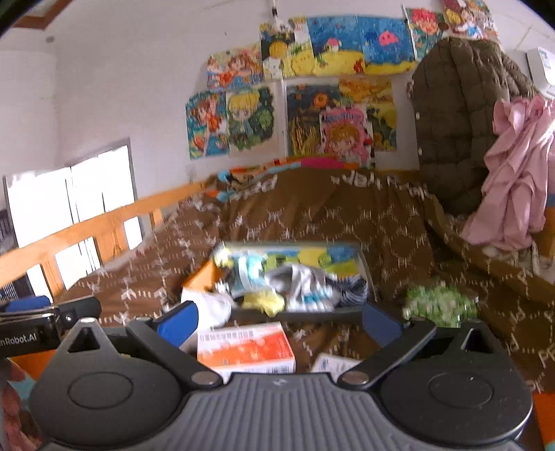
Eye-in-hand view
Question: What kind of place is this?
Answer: An indoor room

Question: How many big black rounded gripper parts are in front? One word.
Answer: Two

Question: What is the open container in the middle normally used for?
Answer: It is used for holding and storing things.

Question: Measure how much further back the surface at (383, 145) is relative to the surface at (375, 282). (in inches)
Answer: I'd say 22.1 in.

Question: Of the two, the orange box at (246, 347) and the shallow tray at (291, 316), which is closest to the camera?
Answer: Pretty sure it's the orange box.

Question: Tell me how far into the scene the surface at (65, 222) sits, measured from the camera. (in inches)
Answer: Maybe 63.2 in.

